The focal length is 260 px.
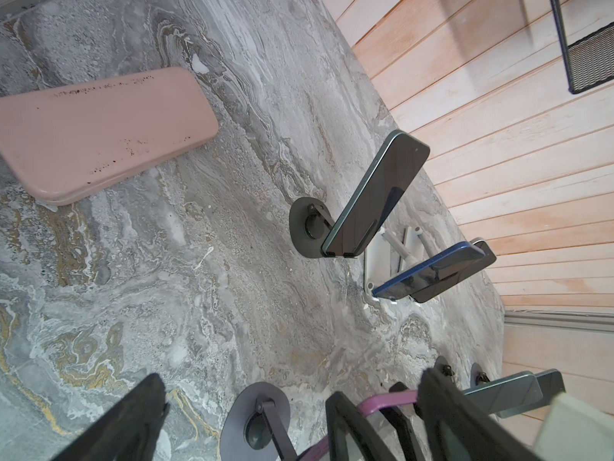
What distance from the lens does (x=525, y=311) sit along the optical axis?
2.799 feet

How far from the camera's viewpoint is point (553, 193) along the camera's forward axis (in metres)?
0.57

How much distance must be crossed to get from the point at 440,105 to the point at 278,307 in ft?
1.57

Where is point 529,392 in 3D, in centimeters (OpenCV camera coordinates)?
(37.9, 25.9, 46.0)

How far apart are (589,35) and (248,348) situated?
0.55 m

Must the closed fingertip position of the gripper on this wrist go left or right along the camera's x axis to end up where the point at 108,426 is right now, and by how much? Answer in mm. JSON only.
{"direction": "left", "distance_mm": 46}

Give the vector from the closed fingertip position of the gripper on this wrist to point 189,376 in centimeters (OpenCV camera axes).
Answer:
(-10.6, 7.8, 14.6)

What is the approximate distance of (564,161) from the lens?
1.705ft

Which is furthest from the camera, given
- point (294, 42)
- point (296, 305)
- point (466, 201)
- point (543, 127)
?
point (466, 201)

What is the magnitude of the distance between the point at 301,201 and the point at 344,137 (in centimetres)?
16.0

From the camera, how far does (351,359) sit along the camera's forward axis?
38.2 cm

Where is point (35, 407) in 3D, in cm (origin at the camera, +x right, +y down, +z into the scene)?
(-19.6, 11.9, 16.9)

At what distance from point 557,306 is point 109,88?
3.652 ft

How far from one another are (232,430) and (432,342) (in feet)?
1.44

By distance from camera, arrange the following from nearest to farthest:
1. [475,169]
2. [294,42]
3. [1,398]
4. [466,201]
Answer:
[1,398] → [294,42] → [475,169] → [466,201]

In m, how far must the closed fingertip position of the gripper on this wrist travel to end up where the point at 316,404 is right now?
0.28

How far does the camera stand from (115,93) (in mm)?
208

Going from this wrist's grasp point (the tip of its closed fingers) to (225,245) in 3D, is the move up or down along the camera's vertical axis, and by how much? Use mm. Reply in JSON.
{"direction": "up", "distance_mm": 38}

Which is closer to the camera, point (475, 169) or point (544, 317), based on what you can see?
point (475, 169)

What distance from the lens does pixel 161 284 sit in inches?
9.25

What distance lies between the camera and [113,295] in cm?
21.0

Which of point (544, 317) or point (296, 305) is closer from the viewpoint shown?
point (296, 305)

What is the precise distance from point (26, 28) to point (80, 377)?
267mm

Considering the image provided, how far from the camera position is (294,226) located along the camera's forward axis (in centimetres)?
34.8

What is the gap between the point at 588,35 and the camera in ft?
1.18

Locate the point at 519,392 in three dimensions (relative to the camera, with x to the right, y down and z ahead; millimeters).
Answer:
(364, 261, 462)

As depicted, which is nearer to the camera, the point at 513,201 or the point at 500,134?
the point at 500,134
